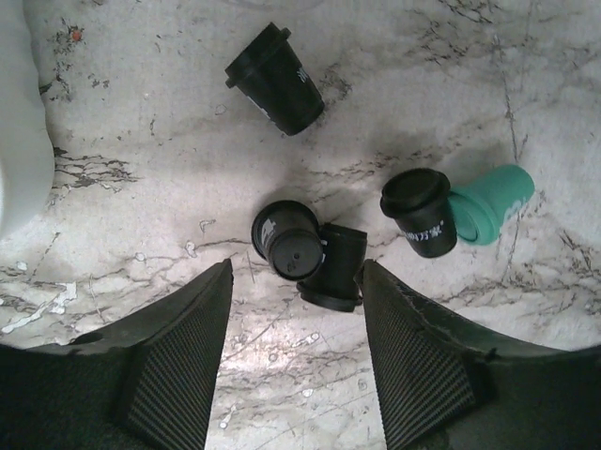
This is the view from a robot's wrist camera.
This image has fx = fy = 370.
Along the camera's viewing axis, how much farther is pixel (269, 47) than pixel (469, 435)?
A) 3.6 inches
B) 2.1 inches
Answer: A
I'd like to know the distance between pixel (444, 206) and pixel (248, 416).
A) 3.6 inches
B) 1.8 inches
C) 6.9 inches
Answer: C
Can you measure pixel (469, 435) to pixel (269, 47)?
A) 26.7 inches
B) 12.5 inches
C) 56.8 inches
D) 5.9 inches
Answer: D
checking depth order, pixel (391, 131) or pixel (115, 347) nearer the camera?
A) pixel (115, 347)
B) pixel (391, 131)
Answer: A
Please determine how far apart pixel (391, 131) and pixel (115, 347) are.
A) 3.7 inches
B) 6.9 inches
C) 24.0 inches
D) 12.9 inches
Answer: B
How far away does pixel (285, 59) sit from the point where this was shot?
A) 6.2 inches
B) 9.0 inches
Answer: A
